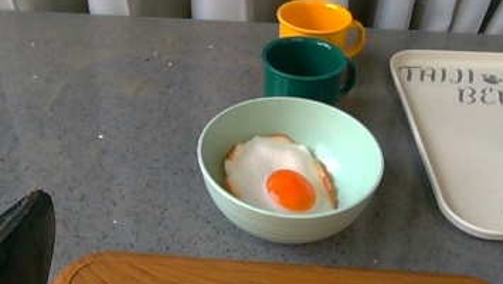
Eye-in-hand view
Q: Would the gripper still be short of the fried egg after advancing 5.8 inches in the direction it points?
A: Yes
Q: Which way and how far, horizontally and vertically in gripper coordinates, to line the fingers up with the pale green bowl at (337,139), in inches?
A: Right by 3.1 inches, then down by 7.3 inches
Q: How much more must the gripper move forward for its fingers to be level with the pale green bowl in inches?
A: 11.3 inches
